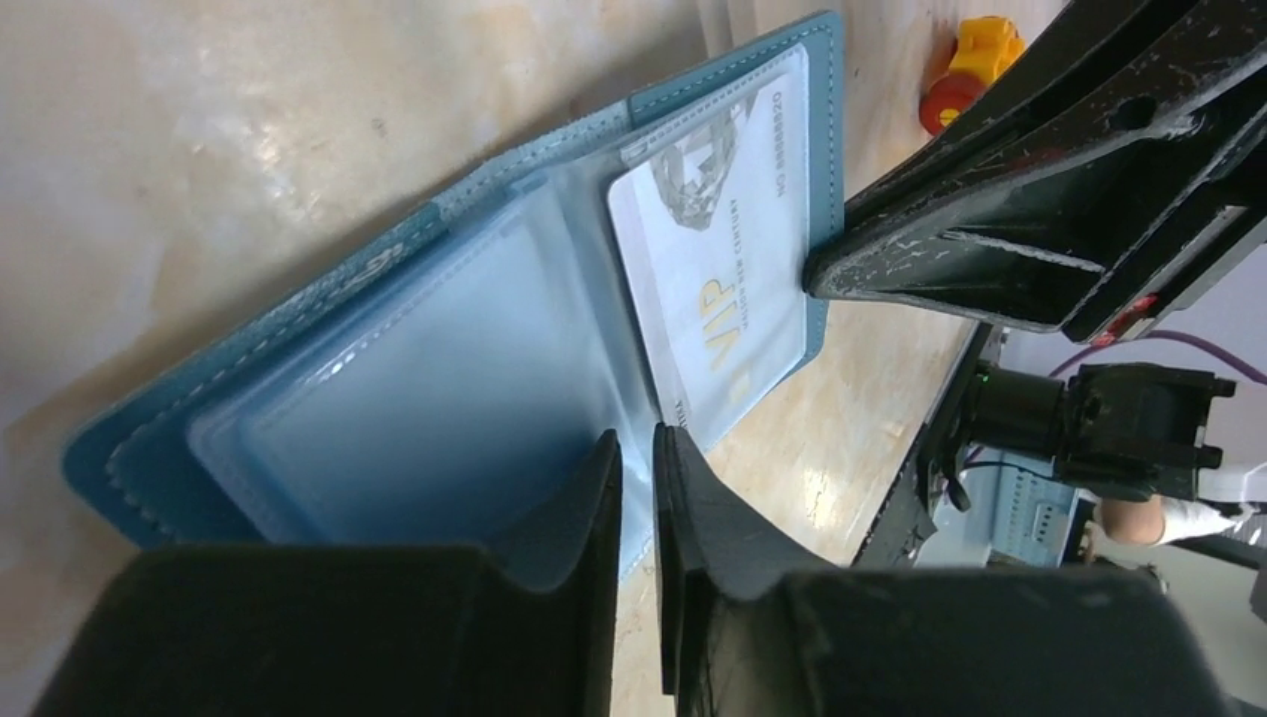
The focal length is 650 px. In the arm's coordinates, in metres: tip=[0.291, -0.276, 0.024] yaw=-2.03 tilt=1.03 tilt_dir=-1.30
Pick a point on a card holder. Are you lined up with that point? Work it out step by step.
Card holder: pixel (138, 474)
Where the gripper would land if lowered straight down: (644, 442)
Error right in the image: about -0.092 m
Error up in the image: about 0.024 m (measured parallel to the ground, though from here the point appears below the landing spot)
Image right, in the arm's axes = (cos(yaw), sin(yaw)) = (cos(-2.03), sin(-2.03)) = (-0.443, -0.896)
Image up, in the arm's axes = (-sin(yaw), cos(yaw)) = (0.896, -0.443)
Move = error right * image right + error up * image up = -0.092 * (-0.443, -0.896) + 0.024 * (0.896, -0.443) = (0.062, 0.072) m
New position = tip + move = (0.291, -0.276) + (0.062, 0.072) = (0.353, -0.204) m
Distance to move = sqrt(0.062^2 + 0.072^2) = 0.095 m
Lined up (within 0.02 m)? 0.095 >= 0.02, so no
